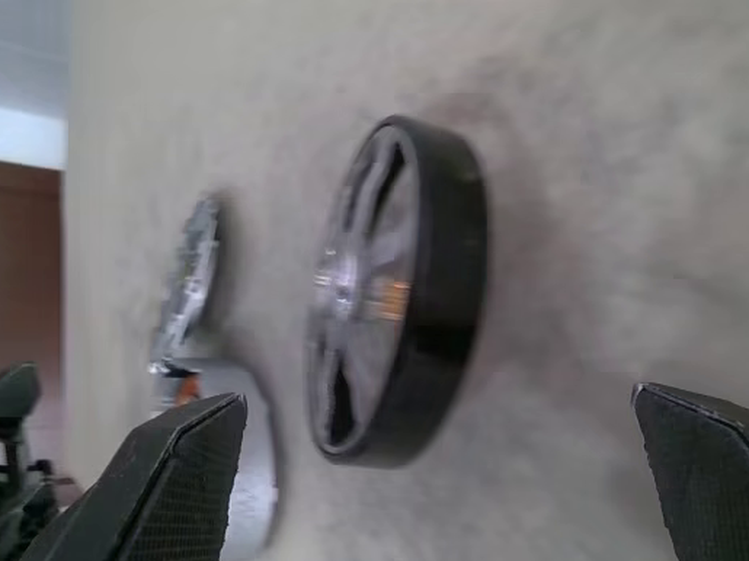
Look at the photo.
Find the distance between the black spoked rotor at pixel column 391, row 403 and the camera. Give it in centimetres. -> Somewhere near 12.8cm.
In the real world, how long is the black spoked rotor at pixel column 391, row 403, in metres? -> It comes to about 0.085m.
